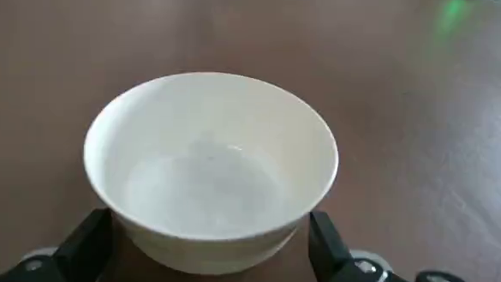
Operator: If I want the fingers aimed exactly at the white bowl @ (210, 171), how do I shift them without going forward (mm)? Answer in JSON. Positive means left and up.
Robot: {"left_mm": 3, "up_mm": 9}
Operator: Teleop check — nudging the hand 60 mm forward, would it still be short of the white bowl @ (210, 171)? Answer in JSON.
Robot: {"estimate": false}
